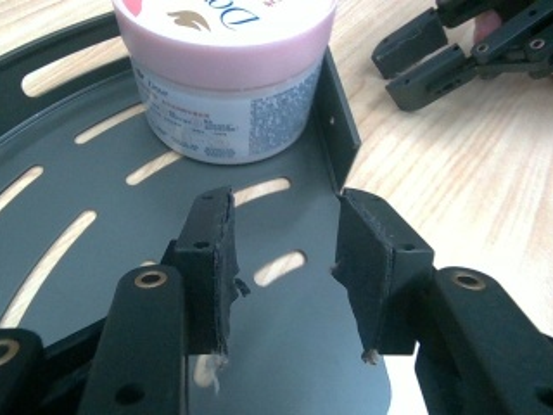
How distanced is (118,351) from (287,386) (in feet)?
0.336

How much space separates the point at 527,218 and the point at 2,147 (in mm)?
268

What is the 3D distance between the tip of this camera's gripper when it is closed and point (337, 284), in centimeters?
6.1

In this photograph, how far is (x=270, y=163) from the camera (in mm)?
195

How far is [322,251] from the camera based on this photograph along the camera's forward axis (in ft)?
0.563

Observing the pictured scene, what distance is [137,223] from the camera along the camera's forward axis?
0.169 meters

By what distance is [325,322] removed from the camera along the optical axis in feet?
0.509

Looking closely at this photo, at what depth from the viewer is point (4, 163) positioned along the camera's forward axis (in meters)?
0.177

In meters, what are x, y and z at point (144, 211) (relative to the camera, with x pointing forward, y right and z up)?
(0.173, -0.062, -0.002)

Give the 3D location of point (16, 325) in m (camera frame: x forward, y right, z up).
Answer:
(0.143, -0.104, -0.047)

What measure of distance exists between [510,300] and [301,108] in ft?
0.431

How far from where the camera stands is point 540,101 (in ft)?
0.801

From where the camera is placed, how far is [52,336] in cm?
14.0

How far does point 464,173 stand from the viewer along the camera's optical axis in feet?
0.680

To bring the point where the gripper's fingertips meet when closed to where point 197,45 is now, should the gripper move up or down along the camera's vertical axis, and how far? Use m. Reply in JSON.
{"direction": "up", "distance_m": 0.065}

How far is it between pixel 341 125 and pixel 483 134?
0.341 ft

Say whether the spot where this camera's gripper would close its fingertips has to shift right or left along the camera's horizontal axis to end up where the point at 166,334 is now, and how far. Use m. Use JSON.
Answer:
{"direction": "left", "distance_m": 0.019}

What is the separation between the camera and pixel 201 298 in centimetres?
7.7

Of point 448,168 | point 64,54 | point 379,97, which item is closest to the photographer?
point 64,54

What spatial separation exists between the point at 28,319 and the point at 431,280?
0.488 ft

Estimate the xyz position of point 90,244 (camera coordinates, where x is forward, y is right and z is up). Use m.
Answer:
(0.162, -0.083, -0.017)

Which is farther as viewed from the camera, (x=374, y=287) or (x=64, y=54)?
(x=64, y=54)

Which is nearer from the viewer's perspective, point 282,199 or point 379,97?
point 282,199

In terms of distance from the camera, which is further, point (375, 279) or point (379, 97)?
point (379, 97)

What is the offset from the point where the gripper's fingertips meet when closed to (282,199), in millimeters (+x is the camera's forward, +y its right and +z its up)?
(70, 1, 11)

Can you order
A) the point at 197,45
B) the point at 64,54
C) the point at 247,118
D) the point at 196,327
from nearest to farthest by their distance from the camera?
the point at 196,327 < the point at 197,45 < the point at 247,118 < the point at 64,54

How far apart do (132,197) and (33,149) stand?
0.199 ft
